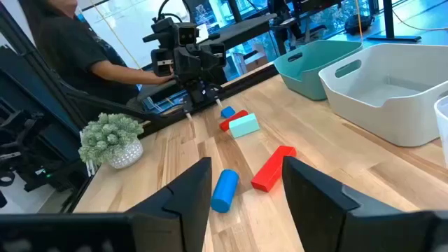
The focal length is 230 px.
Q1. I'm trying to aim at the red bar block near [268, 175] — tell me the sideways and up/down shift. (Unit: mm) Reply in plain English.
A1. Move 49 millimetres right and 133 millimetres down to align with the red bar block near [268, 175].

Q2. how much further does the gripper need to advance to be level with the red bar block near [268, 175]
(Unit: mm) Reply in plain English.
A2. About 201 millimetres, forward only.

